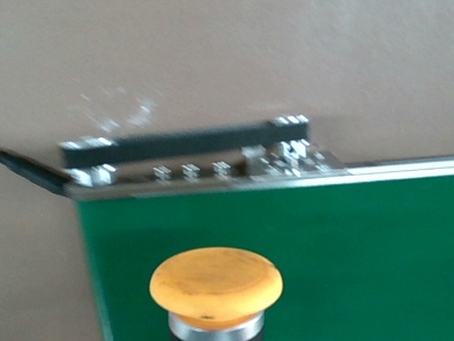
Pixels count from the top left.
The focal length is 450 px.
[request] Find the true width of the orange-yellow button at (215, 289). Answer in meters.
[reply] 0.038 m
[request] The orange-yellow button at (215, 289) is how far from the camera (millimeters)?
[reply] 127 mm
